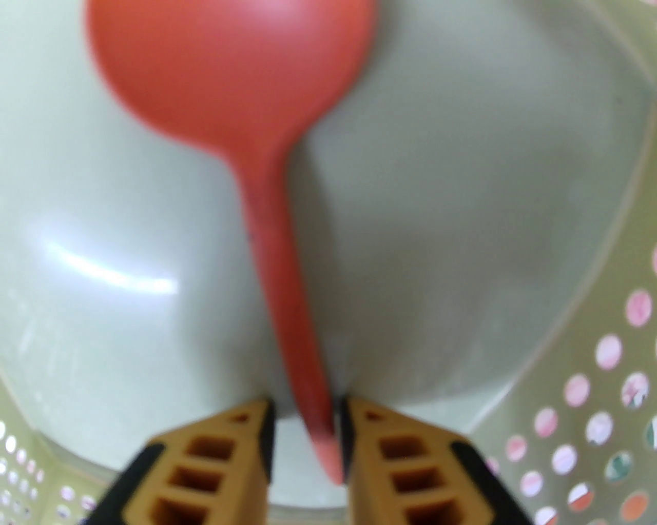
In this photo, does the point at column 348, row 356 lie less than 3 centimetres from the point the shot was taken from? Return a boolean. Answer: false
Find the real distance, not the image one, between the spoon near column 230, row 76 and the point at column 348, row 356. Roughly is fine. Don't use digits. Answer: six centimetres
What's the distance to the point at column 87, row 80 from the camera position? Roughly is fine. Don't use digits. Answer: four centimetres
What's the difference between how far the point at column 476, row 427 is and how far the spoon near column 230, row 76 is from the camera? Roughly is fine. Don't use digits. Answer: five centimetres
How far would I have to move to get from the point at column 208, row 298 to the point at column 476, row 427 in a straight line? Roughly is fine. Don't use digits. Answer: ten centimetres
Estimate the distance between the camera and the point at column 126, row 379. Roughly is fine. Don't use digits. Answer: eight centimetres
